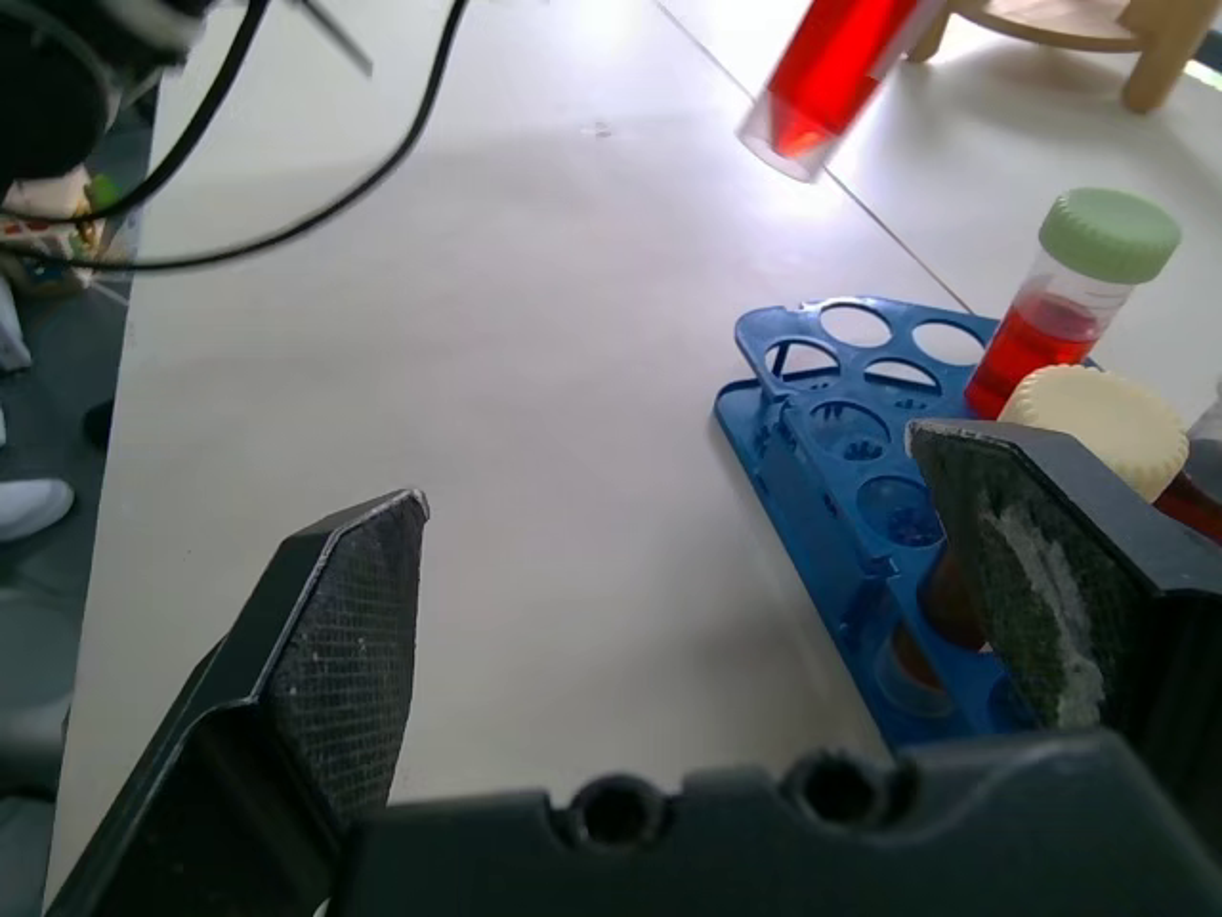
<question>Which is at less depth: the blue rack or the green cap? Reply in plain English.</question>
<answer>Closer: the green cap</answer>
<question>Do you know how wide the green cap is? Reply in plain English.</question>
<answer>About 0.033 m, judging by the image.</answer>
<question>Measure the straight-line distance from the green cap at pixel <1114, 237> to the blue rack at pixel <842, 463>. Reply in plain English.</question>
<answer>It comes to 0.097 m.</answer>
